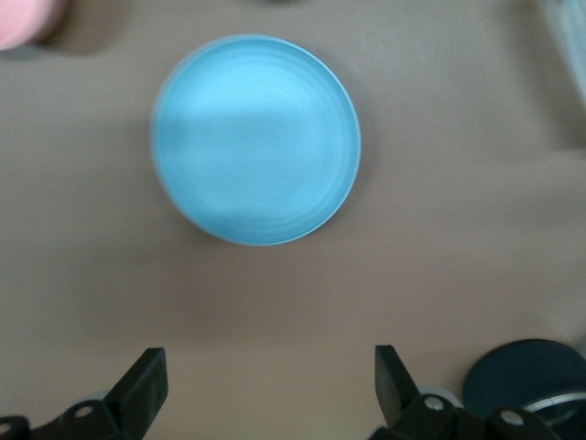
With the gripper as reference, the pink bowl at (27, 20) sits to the left.
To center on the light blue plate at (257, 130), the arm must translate left.
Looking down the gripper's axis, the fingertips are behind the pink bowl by 163 millimeters.
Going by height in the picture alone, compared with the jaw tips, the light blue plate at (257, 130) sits higher.
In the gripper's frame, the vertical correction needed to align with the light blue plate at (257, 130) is 127 millimeters up.
